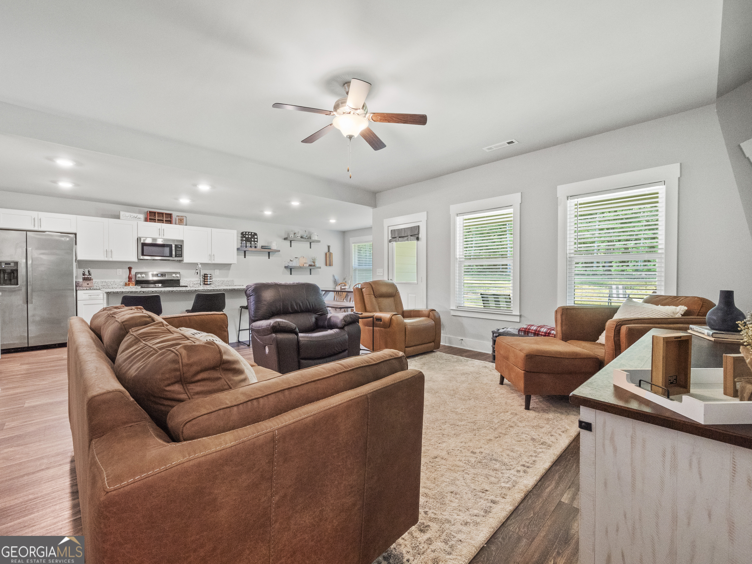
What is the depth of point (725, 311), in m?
1.49
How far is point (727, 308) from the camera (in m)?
1.49
